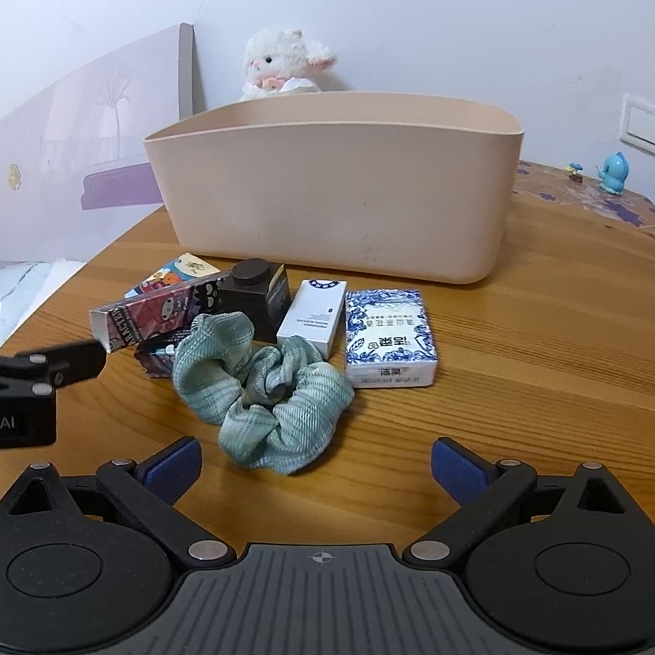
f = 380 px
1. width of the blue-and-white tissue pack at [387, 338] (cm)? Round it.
around 5 centimetres
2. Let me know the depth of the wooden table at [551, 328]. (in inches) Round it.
around 9 inches
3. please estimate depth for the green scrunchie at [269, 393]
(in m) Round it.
around 0.19 metres
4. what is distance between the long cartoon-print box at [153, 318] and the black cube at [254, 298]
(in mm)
around 61 millimetres
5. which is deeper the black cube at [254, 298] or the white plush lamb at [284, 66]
the white plush lamb
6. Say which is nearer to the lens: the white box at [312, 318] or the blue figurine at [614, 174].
the white box
